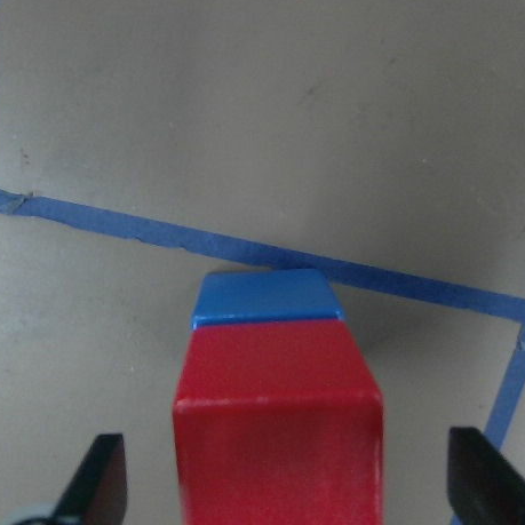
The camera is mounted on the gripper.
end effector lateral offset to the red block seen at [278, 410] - 3 millimeters left.
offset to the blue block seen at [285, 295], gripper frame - 2 millimeters right, 39 millimeters up and 28 millimeters forward.
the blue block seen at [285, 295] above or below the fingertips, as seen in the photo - Above.
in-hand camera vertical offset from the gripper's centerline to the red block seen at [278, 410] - 23 millimeters up.
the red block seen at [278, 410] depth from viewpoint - 127 millimeters.
